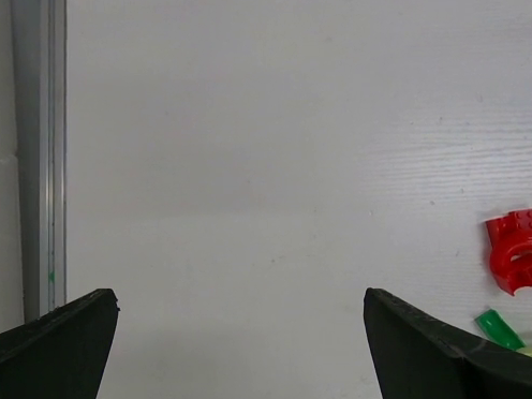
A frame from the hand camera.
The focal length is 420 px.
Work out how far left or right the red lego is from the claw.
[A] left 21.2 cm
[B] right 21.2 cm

B

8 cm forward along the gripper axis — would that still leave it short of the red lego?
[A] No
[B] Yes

B

